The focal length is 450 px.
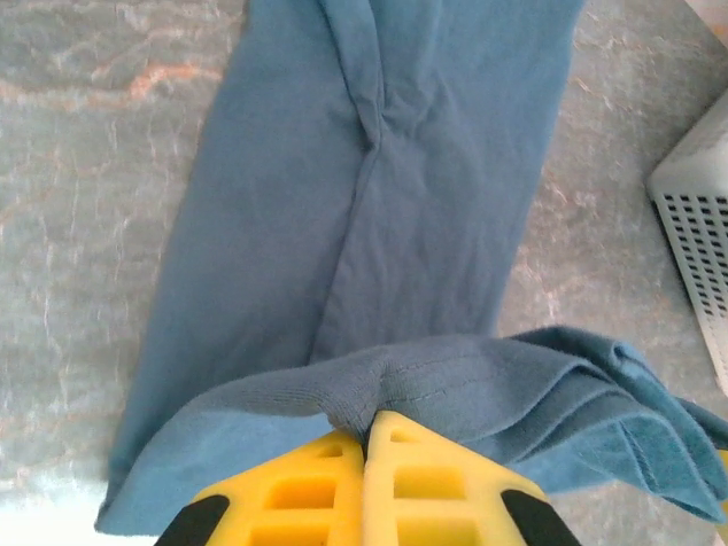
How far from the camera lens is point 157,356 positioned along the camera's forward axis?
0.687 feet

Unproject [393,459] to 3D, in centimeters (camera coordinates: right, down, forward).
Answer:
(0.5, 3.0, 7.3)

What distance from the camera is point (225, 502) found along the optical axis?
0.062 metres

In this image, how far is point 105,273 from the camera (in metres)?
0.198

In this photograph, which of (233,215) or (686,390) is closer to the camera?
(233,215)

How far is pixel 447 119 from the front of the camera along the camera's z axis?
283 mm

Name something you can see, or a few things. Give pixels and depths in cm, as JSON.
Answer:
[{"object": "blue t-shirt", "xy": [377, 204], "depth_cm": 26.2}]

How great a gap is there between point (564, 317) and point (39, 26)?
35.8 centimetres

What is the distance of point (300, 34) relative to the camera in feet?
0.767

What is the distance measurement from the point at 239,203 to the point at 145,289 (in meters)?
0.060

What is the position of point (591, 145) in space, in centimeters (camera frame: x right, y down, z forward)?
(17.8, -10.0, 35.2)

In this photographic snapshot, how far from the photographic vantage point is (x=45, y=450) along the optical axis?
0.191 meters

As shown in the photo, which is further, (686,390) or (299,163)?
(686,390)

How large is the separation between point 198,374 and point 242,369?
0.072ft

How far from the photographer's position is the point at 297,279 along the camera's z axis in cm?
24.2

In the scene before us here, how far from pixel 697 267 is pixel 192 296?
1.347 ft

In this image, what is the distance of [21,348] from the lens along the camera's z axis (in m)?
0.184
